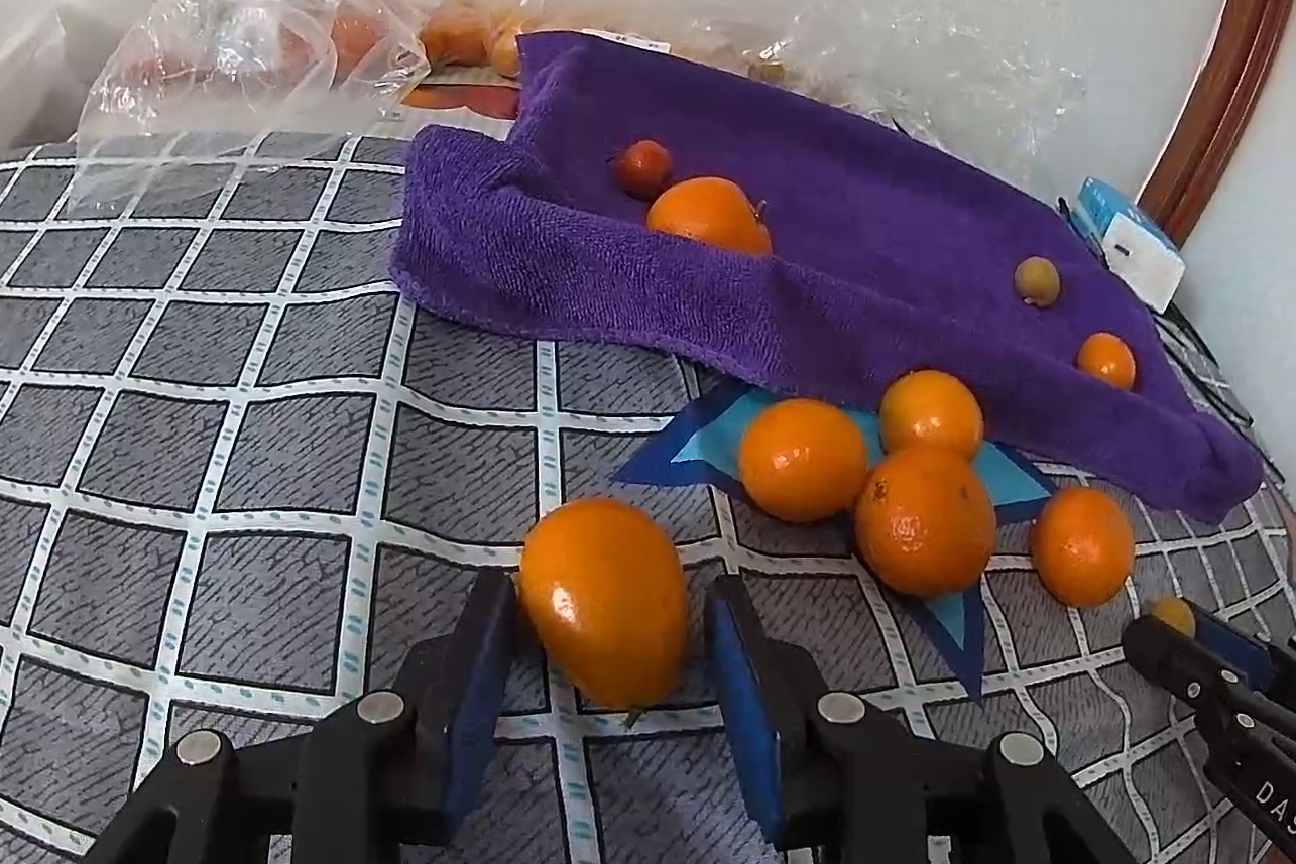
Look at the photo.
The estimate for the length of the orange seen at (x=605, y=598) is 4 cm.
The true width of the orange seen at (x=605, y=598) is 3 cm.
In the depth comparison of the orange seen at (x=605, y=598) and the blue star seen at (x=701, y=440), the closer one is the orange.
The actual distance between the checked cloth seen at (x=116, y=440) and the blue star seen at (x=701, y=440) is close to 16 cm.
